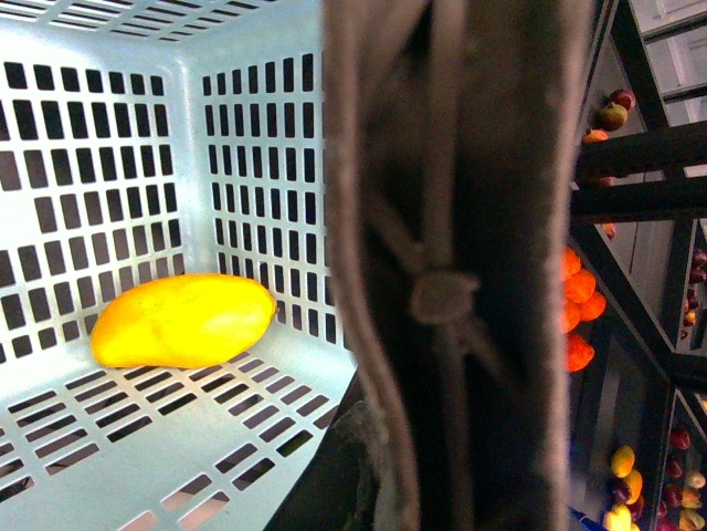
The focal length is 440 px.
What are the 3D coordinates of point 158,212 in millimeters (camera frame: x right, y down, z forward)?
(-142, -43, 321)

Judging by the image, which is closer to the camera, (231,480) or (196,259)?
(231,480)

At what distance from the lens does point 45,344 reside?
0.280 m

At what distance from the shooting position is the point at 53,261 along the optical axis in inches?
10.95

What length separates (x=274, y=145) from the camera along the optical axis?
0.288 m

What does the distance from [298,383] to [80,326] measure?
15.2 centimetres

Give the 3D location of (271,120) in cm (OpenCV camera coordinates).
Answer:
(-5.3, -9.7, 28.3)

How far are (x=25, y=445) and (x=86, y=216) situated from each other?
14.0 centimetres

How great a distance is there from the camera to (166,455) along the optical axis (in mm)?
243

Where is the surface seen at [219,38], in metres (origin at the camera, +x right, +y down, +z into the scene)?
(-0.086, -0.150, 0.282)

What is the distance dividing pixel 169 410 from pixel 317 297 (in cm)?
12.0

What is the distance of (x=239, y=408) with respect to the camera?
283 millimetres

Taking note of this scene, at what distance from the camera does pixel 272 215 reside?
312 millimetres

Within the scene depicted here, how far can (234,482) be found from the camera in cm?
23.2

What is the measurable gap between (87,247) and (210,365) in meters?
0.113

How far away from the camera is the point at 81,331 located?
0.292 m

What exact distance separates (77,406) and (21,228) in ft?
0.375

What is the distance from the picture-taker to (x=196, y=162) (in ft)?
1.082

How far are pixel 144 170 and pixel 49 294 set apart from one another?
0.334ft
